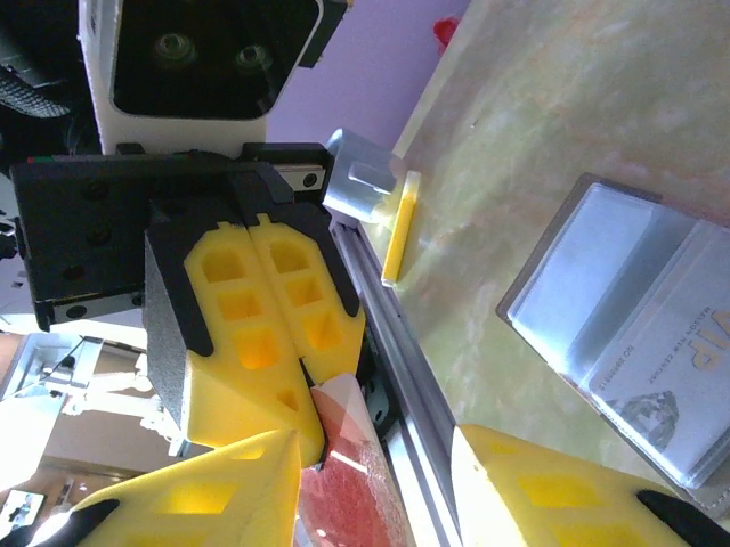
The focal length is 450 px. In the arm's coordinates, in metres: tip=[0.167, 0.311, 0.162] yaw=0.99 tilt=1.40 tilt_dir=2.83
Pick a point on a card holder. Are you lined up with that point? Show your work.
Card holder: at (639, 331)
Spot straight below the gripper: right of the picture
Offset right in the picture ≈ 0.007 m (as if seen from straight overhead; perspective puts the point's pixel left of the landing spot)
Offset up in the picture ≈ 0.085 m
Picture right, in the arm's axes = (cos(yaw), sin(yaw)) = (cos(0.99), sin(0.99)) = (0.549, 0.836)
Picture up, in the arm's axes = (-sin(yaw), cos(yaw)) = (-0.836, 0.549)
Move = offset right × picture right + offset up × picture up = 0.007 × (0.549, 0.836) + 0.085 × (-0.836, 0.549) = (-0.067, 0.053) m
Target = tip + move = (0.167, 0.311) + (-0.067, 0.053) = (0.100, 0.364) m
Distance to move = √((-0.067)² + 0.053²) = 0.085 m
Lined up (within 0.02 m)? 0.085 ≥ 0.02, so no
